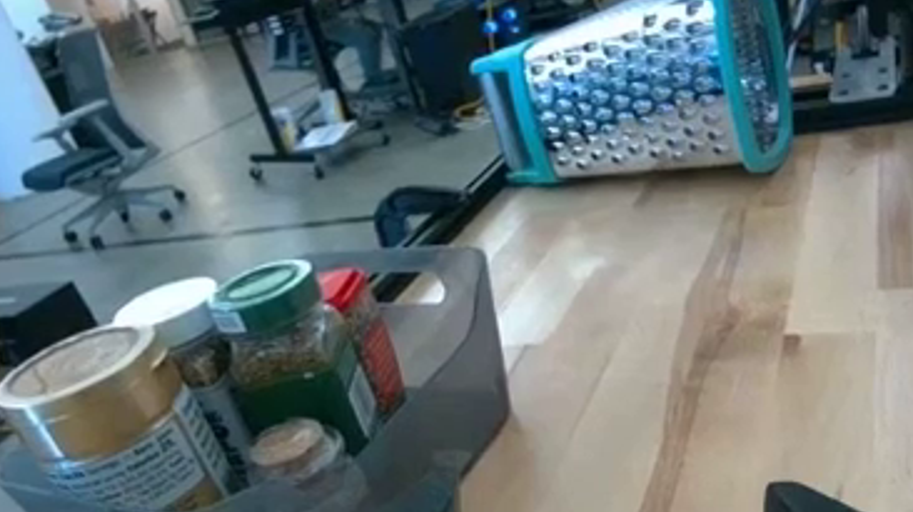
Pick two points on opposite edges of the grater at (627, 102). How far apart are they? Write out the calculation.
True span ~ 23.5 cm
Opposite edges: (502, 146), (782, 48)
Span in pixels = sqrt((782 - 502)**2 + (146 - 48)**2) = 297 px
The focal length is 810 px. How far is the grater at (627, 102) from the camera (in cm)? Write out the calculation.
Distance = focal length * true span / span in pixels = 810 * 23.5 / 297 = 64.1 cm
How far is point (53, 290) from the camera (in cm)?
306.0
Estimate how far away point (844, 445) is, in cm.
33.4
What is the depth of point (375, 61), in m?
4.616
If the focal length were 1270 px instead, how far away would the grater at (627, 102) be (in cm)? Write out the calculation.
Distance = focal length * true span / span in pixels = 1270 * 23.5 / 297 = 100.5 cm
